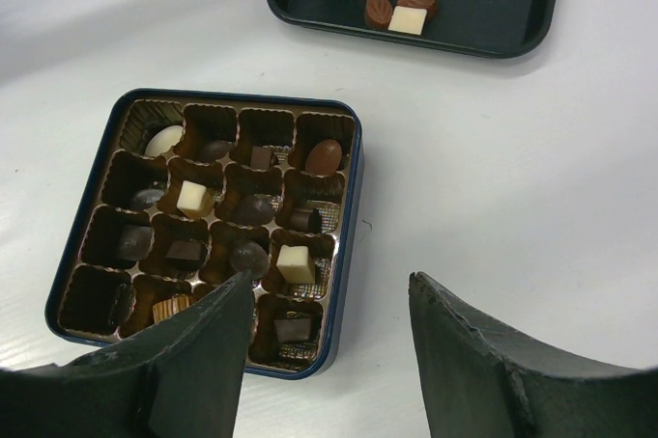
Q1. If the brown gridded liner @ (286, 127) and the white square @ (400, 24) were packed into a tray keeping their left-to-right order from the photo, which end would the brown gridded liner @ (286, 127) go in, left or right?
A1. left

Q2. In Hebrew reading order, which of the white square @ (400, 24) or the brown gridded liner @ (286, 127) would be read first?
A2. the white square

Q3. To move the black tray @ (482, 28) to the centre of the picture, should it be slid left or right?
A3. left

